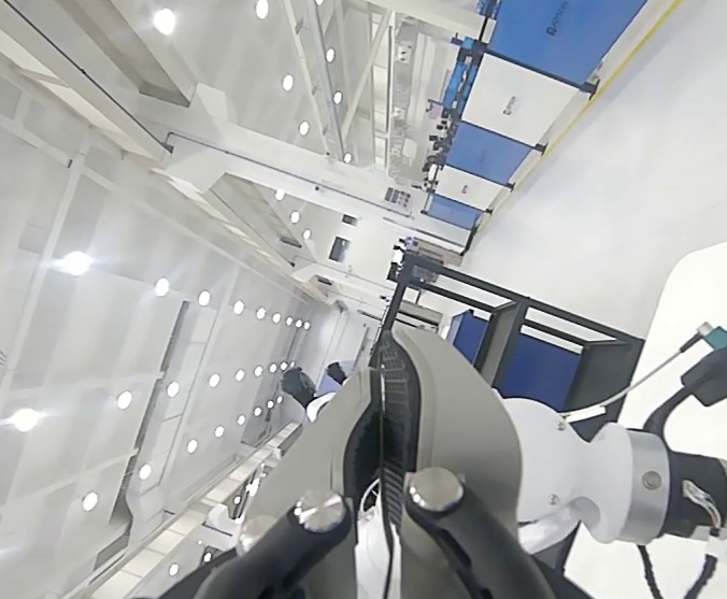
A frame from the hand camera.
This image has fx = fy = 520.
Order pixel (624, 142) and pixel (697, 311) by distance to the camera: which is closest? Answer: pixel (697, 311)
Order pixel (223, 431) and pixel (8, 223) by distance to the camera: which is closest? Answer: pixel (8, 223)
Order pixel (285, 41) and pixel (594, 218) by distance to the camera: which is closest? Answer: pixel (594, 218)
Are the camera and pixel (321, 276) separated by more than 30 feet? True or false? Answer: false
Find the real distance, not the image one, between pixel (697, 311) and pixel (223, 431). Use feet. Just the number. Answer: 21.3
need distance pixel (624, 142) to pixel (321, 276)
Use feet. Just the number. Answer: 12.4
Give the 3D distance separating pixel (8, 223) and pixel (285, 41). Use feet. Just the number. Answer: 12.3
